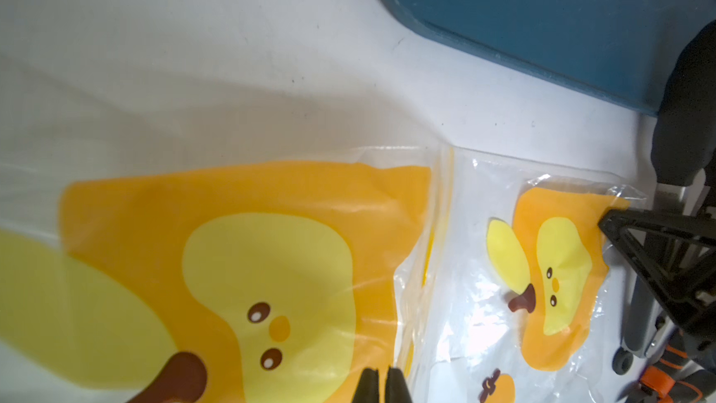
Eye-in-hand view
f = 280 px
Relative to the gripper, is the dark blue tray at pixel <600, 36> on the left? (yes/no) no
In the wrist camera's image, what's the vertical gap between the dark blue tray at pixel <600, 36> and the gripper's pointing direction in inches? It's 4.3 in up.
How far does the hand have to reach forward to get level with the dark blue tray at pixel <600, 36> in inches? Approximately 5.3 in.
